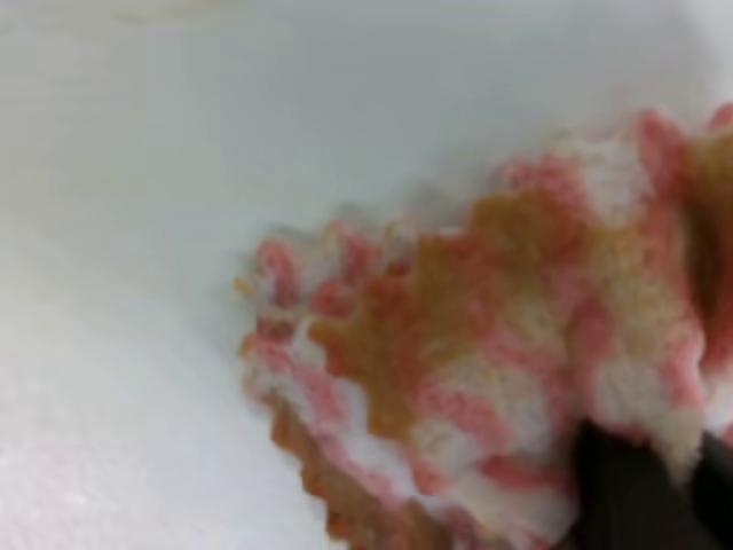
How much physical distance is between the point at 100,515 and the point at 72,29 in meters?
0.080

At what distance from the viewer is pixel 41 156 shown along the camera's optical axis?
0.343 feet

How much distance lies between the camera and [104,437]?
119mm

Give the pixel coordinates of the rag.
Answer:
(480, 343)

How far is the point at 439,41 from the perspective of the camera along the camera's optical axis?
103 mm

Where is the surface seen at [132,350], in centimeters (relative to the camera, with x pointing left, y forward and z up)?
(3.6, 11.5, -0.9)

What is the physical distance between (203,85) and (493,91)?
0.052m

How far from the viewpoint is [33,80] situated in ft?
0.333

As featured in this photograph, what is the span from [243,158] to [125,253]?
24 millimetres

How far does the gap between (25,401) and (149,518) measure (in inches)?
1.16

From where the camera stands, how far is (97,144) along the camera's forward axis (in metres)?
0.104

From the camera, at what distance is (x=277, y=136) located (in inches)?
4.15

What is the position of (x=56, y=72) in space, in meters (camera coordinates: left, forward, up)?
(0.043, 0.101, 0.032)

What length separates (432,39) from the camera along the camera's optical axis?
0.103 metres

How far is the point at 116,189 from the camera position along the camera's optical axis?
106mm
